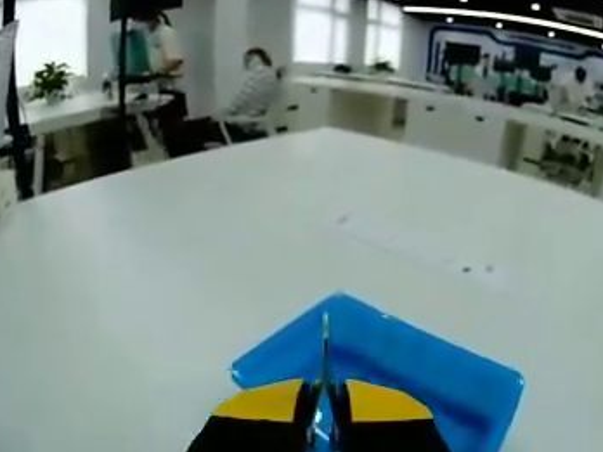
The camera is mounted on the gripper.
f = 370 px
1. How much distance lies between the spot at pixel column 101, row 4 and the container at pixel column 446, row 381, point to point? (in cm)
Around 478.7 cm, point to point.
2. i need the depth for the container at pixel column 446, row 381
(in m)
It's about 0.244 m away.
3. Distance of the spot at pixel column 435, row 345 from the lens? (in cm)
Its depth is about 24.8 cm.
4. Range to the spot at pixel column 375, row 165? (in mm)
807 mm, roughly.
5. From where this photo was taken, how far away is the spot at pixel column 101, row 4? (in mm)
About 3290 mm from the camera.
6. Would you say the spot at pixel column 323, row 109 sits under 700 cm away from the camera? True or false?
true
